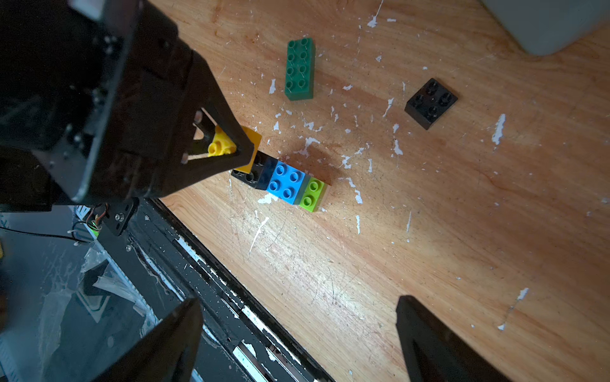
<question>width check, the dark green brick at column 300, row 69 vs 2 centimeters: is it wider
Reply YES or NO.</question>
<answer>YES.</answer>
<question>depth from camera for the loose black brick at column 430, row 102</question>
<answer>20.9 centimeters.</answer>
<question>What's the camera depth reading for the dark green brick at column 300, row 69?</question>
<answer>25.6 centimeters.</answer>
